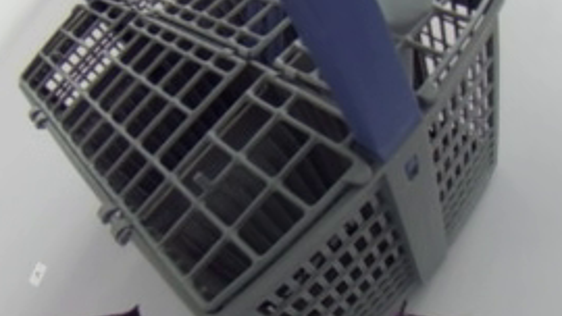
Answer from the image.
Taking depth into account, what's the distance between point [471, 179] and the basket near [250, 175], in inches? approx. 4.6 in
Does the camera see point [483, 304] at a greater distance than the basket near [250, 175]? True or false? true
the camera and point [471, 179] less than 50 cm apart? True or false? true
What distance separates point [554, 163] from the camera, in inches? approx. 8.9 in
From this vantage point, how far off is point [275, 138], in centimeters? approx. 15.1 cm
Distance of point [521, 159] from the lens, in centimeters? approx. 23.5 cm
